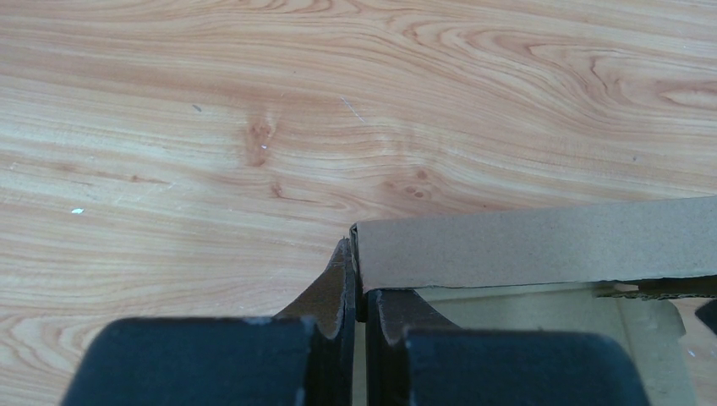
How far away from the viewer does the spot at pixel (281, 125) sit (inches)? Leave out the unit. 8.1
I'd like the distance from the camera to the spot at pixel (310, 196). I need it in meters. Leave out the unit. 0.194
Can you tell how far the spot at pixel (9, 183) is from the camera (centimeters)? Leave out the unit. 19.1
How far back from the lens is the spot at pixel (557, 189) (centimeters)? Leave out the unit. 19.9
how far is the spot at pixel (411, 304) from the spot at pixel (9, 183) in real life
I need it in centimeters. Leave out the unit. 22.8
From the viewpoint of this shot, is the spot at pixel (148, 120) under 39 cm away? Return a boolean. true
